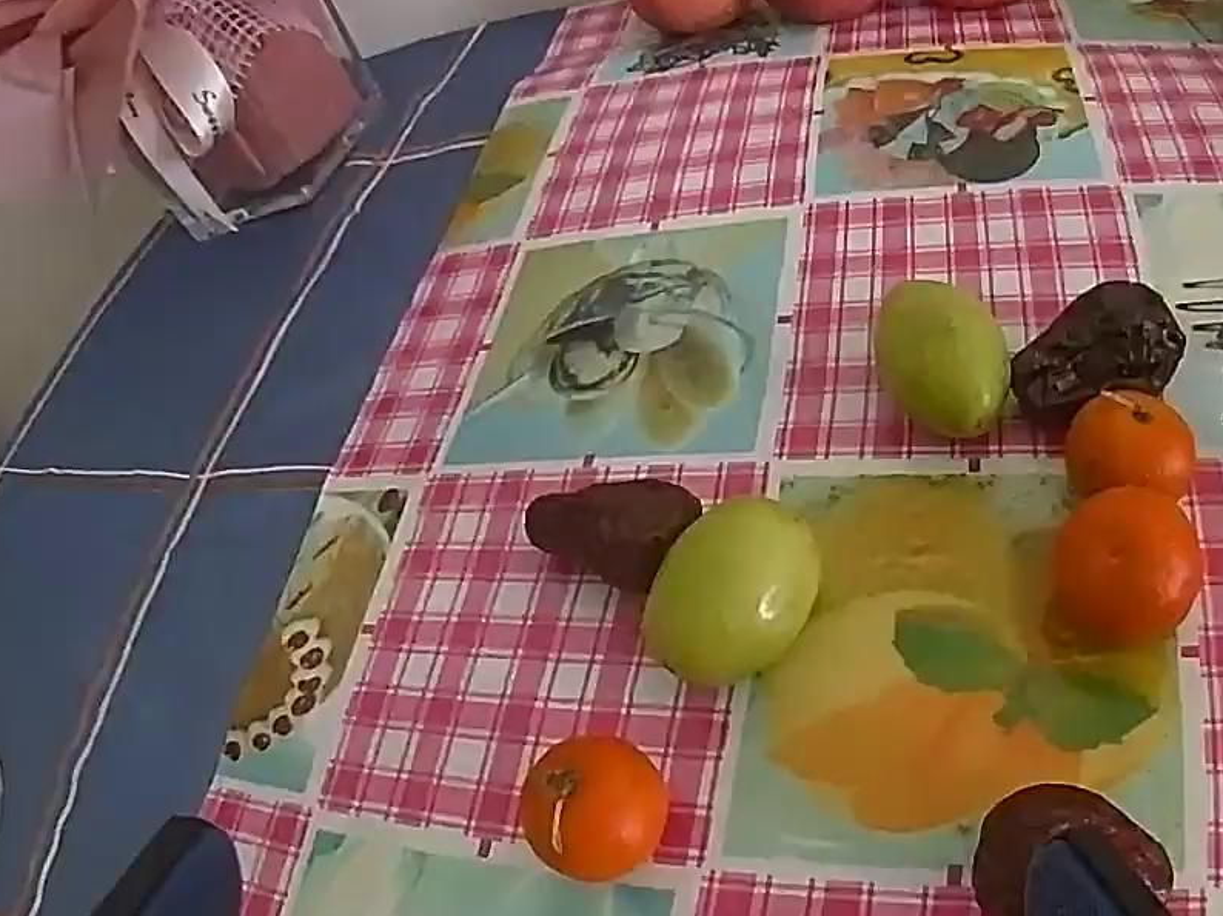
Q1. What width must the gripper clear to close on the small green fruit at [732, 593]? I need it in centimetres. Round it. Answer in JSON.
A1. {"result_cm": 4}

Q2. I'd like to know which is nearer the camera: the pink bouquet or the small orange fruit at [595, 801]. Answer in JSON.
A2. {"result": "small orange fruit"}

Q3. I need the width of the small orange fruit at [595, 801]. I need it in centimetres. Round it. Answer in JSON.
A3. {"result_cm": 3}

